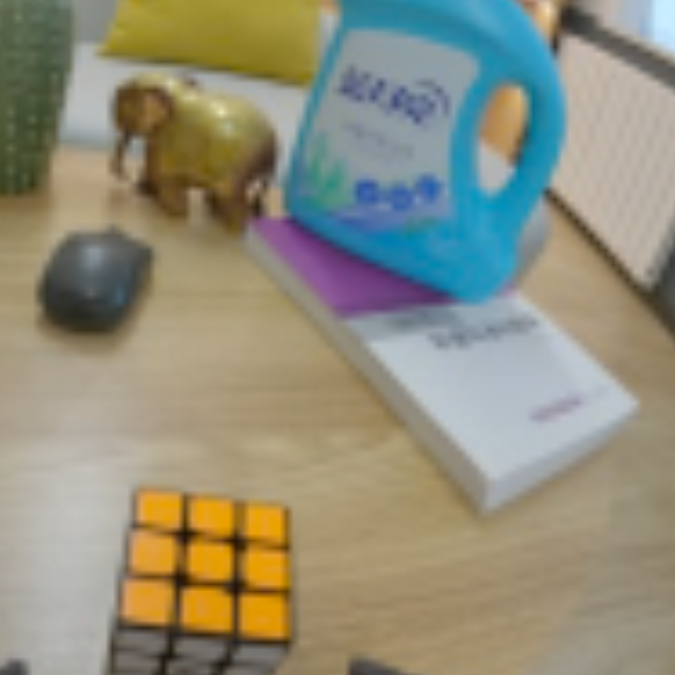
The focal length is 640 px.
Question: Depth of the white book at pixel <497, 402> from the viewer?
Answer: Approx. 364 mm.

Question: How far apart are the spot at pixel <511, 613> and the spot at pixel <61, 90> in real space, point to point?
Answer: Approx. 435 mm.

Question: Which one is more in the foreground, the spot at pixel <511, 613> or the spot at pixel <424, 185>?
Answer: The spot at pixel <511, 613>.

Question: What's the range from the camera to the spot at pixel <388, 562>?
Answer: Approx. 273 mm.

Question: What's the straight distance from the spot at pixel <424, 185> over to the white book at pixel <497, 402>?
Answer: Approx. 150 mm.

